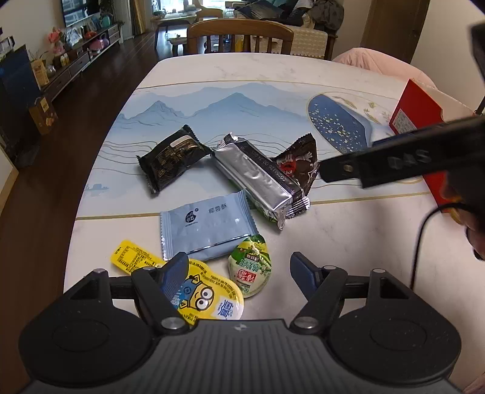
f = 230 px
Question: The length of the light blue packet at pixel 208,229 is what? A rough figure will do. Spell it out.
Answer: Nine centimetres.

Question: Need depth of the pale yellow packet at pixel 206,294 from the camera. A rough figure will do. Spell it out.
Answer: Seventeen centimetres.

